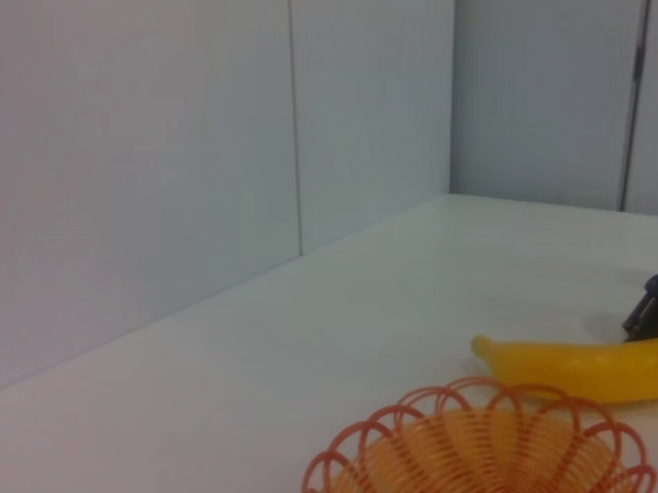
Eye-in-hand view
Prompt: I'd like to know which is nearer the camera: the grey panelled wall located at (192, 143) or the banana located at (587, 366). Answer in a sentence.
Response: For the grey panelled wall located at (192, 143) versus the banana located at (587, 366), closer to the camera is the banana.

Prompt: Estimate depth: the basket located at (488, 448). Answer in a sentence.
Response: Along the camera's viewing axis, the basket located at (488, 448) is 35.4 cm out.

Prompt: Which one is farther, camera-wise: the spot at pixel (253, 423) or the spot at pixel (375, 158)? Answer in a sentence.
Response: Of the spot at pixel (253, 423) and the spot at pixel (375, 158), the more distant from the viewpoint is the spot at pixel (375, 158).

Prompt: What's the range from the camera to the spot at pixel (523, 166)? Answer in a sentence.
Response: The depth of the spot at pixel (523, 166) is 98.2 cm.

Prompt: Guess how far the spot at pixel (66, 235) is from the lens. Answer in a sentence.
Response: The z-distance from the camera to the spot at pixel (66, 235) is 51.2 cm.

Prompt: Depth to the spot at pixel (174, 181), please. Answer in a sentence.
Response: The spot at pixel (174, 181) appears at a camera distance of 58.9 cm.

Prompt: Distance from camera: which is greater, the spot at pixel (165, 298) or the spot at pixel (588, 370)? Answer in a sentence.
Response: Of the spot at pixel (165, 298) and the spot at pixel (588, 370), the one farther from the camera is the spot at pixel (165, 298).

